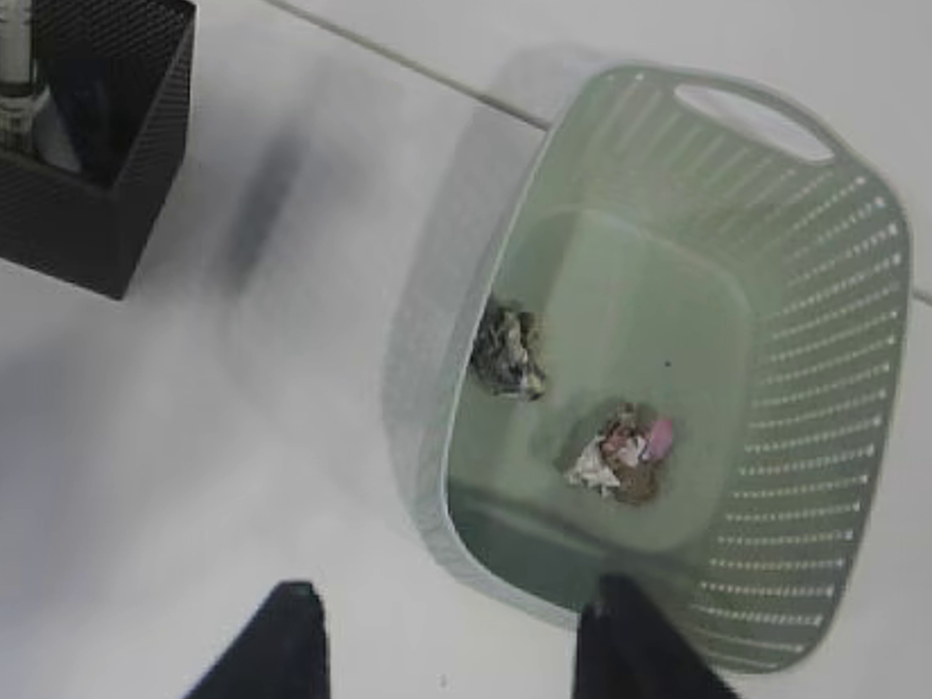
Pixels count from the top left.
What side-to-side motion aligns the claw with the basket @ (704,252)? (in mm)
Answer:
right by 121 millimeters
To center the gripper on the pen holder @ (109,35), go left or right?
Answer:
left
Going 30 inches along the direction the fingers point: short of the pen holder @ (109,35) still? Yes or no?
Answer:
no
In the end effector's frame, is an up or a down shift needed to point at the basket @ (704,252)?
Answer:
down
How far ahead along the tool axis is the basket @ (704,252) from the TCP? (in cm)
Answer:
37.4 centimeters
